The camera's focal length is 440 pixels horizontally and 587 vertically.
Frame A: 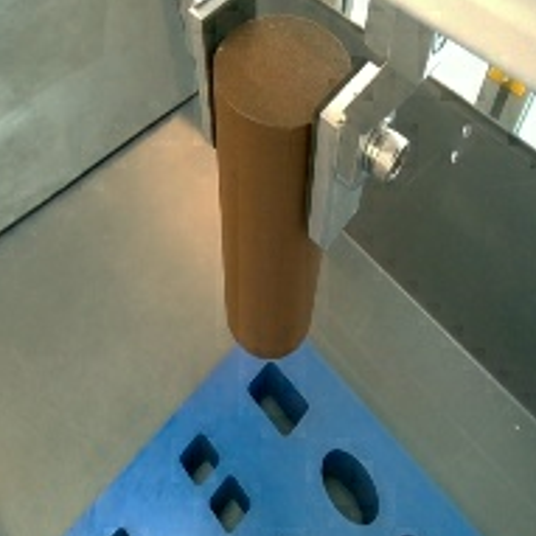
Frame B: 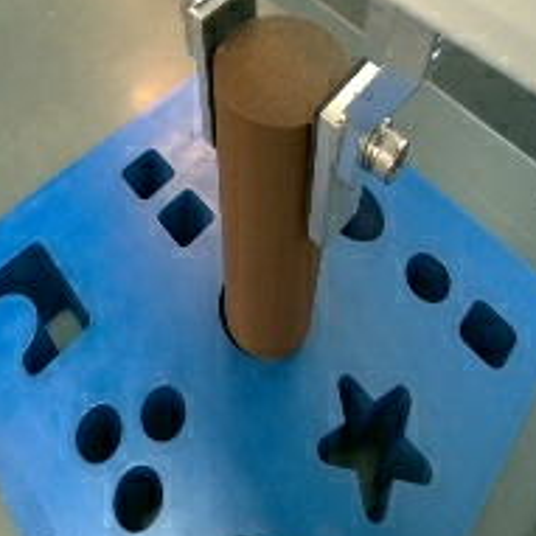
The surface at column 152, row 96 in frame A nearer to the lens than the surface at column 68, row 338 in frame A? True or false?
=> False
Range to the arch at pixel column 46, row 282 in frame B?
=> 9.1 in
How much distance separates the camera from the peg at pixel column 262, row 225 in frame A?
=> 5.3 in
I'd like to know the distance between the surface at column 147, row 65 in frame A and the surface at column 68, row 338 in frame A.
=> 10.6 in
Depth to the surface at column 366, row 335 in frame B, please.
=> 8.0 in
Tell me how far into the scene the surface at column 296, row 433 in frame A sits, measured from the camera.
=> 13.0 in
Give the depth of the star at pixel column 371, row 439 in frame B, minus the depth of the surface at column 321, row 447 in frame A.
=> -3.8 in
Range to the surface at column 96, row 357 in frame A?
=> 15.9 in
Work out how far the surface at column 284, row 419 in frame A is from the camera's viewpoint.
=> 15.0 in
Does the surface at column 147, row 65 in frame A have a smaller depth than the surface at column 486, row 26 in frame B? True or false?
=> False
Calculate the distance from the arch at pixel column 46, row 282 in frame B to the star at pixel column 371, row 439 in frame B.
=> 7.2 in
